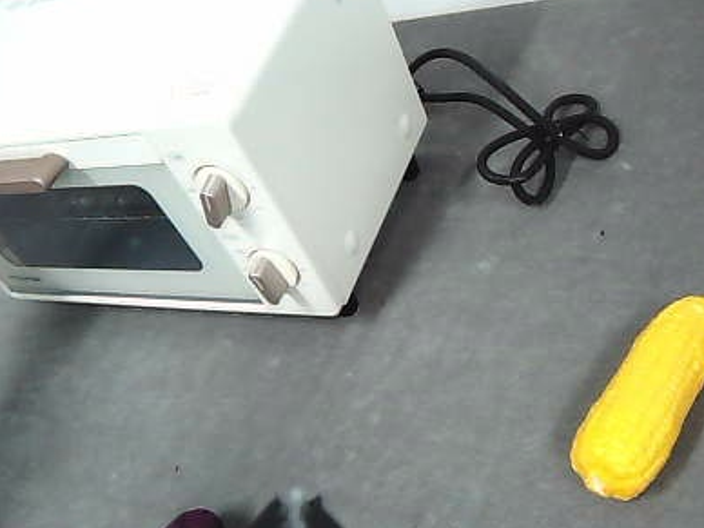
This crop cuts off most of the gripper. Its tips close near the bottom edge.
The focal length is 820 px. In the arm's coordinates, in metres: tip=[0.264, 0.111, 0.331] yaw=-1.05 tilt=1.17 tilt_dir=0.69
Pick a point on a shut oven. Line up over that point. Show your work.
Shut oven: pixel (167, 126)
Where the gripper would land: below the image
Gap right in the image ≈ -0.118 m
Gap up in the image ≈ 0.342 m
Image right, in the arm's axes = (cos(yaw), sin(yaw)) = (cos(-1.05), sin(-1.05)) = (0.498, -0.867)
Image up, in the arm's axes = (-sin(yaw), cos(yaw)) = (0.867, 0.498)
Move = gap right · image right + gap up · image up = -0.118 · (0.498, -0.867) + 0.342 · (0.867, 0.498) = (0.238, 0.273) m
Target = tip + move = (0.264, 0.111) + (0.238, 0.273) = (0.502, 0.384) m
Length of the move = √(0.238² + 0.273²) = 0.362 m
Lined up to begin with (within 0.02 m)? 0.362 ≥ 0.02, so no
